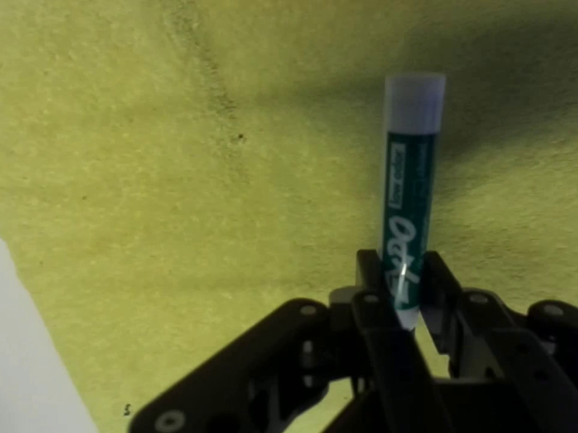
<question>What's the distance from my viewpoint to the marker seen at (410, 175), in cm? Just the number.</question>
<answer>14.4</answer>
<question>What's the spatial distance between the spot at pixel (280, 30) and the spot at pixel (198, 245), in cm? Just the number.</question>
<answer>11.8</answer>
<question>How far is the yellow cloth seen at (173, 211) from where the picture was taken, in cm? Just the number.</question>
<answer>23.4</answer>
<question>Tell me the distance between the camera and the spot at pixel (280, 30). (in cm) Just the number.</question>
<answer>18.3</answer>
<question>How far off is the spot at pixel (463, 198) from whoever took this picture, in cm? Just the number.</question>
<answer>20.0</answer>
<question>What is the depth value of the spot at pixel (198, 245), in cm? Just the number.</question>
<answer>24.1</answer>
